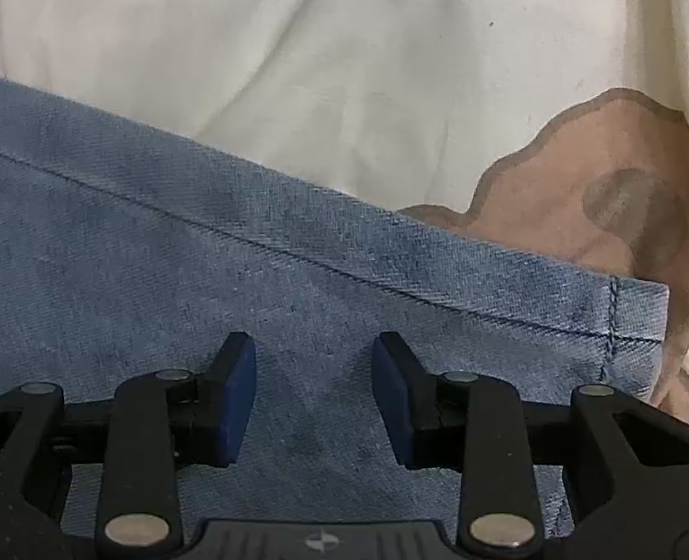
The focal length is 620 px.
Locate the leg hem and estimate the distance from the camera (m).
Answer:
(625, 323), 0.152 m

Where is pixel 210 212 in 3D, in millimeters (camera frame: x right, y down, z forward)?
(-37, -18, 168)

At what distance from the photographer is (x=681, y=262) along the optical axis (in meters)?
0.15

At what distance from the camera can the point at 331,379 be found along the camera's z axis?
0.534 feet

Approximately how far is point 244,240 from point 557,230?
0.278ft

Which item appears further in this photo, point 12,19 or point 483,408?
point 12,19

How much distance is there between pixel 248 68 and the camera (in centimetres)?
17.3

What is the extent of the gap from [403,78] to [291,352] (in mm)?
81

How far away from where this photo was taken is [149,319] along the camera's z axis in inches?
6.70

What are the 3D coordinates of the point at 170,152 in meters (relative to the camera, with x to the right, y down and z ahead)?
(-0.050, -0.036, 0.170)

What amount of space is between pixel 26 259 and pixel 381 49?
0.412ft

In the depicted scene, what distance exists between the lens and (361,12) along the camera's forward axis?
0.17m

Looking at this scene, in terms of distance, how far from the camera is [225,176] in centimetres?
16.8

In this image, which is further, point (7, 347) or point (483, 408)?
point (7, 347)

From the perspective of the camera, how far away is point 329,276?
0.16 metres

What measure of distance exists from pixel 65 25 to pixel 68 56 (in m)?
0.01

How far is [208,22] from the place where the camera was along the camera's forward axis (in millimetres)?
176
